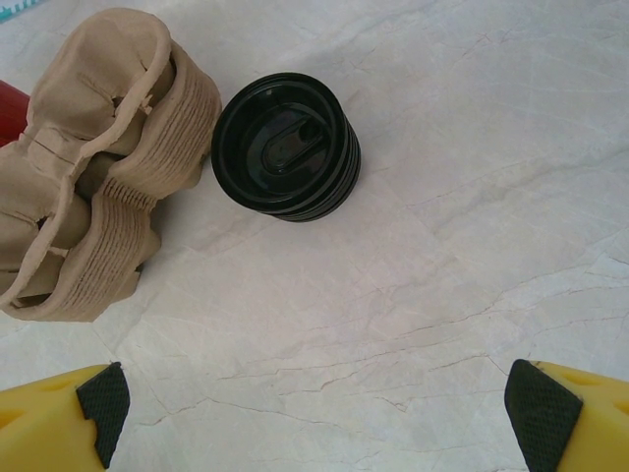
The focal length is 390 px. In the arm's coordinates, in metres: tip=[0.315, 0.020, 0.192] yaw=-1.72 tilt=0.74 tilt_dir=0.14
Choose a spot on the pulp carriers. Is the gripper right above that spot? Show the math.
Pulp carriers: at (98, 177)
Going straight down, the gripper lands at: (383, 350)
Error right in the picture ≈ -0.170 m
Error up in the picture ≈ 0.112 m
Picture right, in the arm's axes = (cos(yaw), sin(yaw)) = (cos(-1.72), sin(-1.72)) = (-0.149, -0.989)
Picture up, in the arm's axes = (-sin(yaw), cos(yaw)) = (0.989, -0.149)
Move = error right × picture right + error up × picture up = -0.170 × (-0.149, -0.989) + 0.112 × (0.989, -0.149) = (0.136, 0.151) m
Target = tip + move = (0.315, 0.020) + (0.136, 0.151) = (0.451, 0.171) m
Distance to move = √(0.136² + 0.151²) = 0.203 m
Lined up (within 0.02 m)? 0.203 ≥ 0.02, so no
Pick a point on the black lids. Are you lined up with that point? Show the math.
Black lids: at (285, 147)
Going straight down, the gripper lands at: (383, 350)
Error right in the picture ≈ -0.051 m
Error up in the picture ≈ 0.131 m
Picture right, in the arm's axes = (cos(yaw), sin(yaw)) = (cos(-1.72), sin(-1.72)) = (-0.149, -0.989)
Picture up, in the arm's axes = (-sin(yaw), cos(yaw)) = (0.989, -0.149)
Move = error right × picture right + error up × picture up = -0.051 × (-0.149, -0.989) + 0.131 × (0.989, -0.149) = (0.137, 0.031) m
Target = tip + move = (0.315, 0.020) + (0.137, 0.031) = (0.452, 0.051) m
Distance to move = √(0.137² + 0.031²) = 0.140 m
Lined up (within 0.02 m)? 0.140 ≥ 0.02, so no
